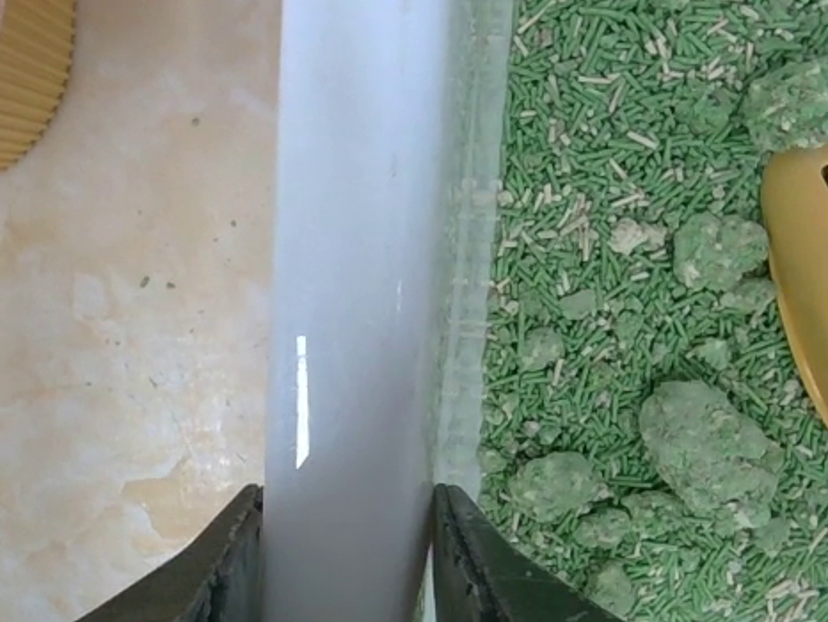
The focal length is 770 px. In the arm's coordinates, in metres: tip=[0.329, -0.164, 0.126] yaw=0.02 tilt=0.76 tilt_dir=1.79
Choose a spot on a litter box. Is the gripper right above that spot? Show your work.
Litter box: at (352, 336)
Going straight down, the gripper lands at: (353, 506)
Gap right in the image ≈ 0.007 m
Gap up in the image ≈ 0.034 m
Image right, in the arm's axes = (cos(yaw), sin(yaw)) = (cos(0.02), sin(0.02)) = (1.000, 0.020)
Image up, in the arm's axes = (-sin(yaw), cos(yaw)) = (-0.020, 1.000)
Move = gap right · image right + gap up · image up = 0.007 · (1.000, 0.020) + 0.034 · (-0.020, 1.000) = (0.006, 0.034) m
New position = tip + move = (0.329, -0.164) + (0.006, 0.034) = (0.335, -0.130) m
Length of the move = √(0.006² + 0.034²) = 0.035 m
Lined up (within 0.02 m)? 0.035 ≥ 0.02, so no
